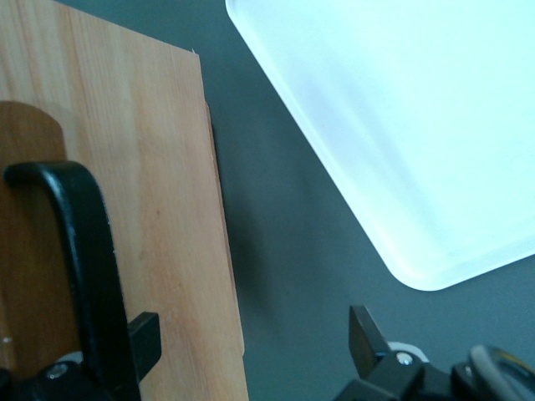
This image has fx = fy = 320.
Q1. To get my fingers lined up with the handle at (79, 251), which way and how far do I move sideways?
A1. left by 4.6 cm

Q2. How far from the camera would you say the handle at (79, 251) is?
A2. around 9.4 cm

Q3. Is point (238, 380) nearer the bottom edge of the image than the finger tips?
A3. yes

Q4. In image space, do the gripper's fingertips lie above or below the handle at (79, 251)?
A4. below

